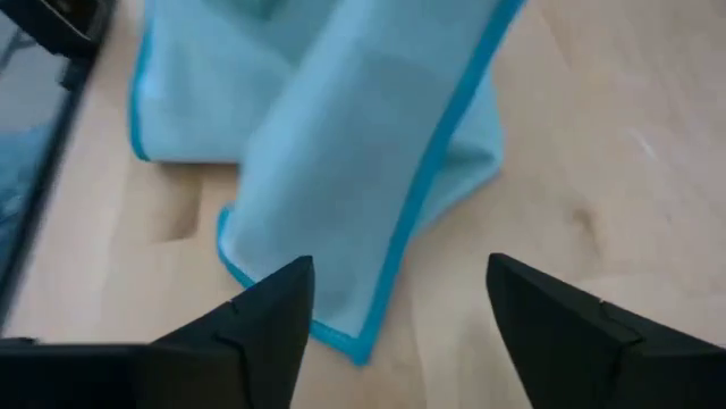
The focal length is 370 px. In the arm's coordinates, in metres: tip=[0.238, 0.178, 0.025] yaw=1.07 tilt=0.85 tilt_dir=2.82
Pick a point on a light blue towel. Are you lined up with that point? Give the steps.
Light blue towel: pixel (369, 145)
Going straight down, the gripper lands at: (411, 297)
Gap right in the image ≈ -0.008 m
Gap up in the image ≈ 0.042 m
Image right, in the arm's axes = (cos(yaw), sin(yaw)) = (cos(1.07), sin(1.07)) = (0.480, 0.877)
Image up, in the arm's axes = (-sin(yaw), cos(yaw)) = (-0.877, 0.480)
Move = gap right * image right + gap up * image up = -0.008 * (0.480, 0.877) + 0.042 * (-0.877, 0.480) = (-0.041, 0.013) m
Goal = tip + move = (0.238, 0.178) + (-0.041, 0.013) = (0.197, 0.191) m
Length of the move = sqrt((-0.041)^2 + 0.013^2) = 0.043 m
Lined up (within 0.02 m)? 0.043 >= 0.02, so no
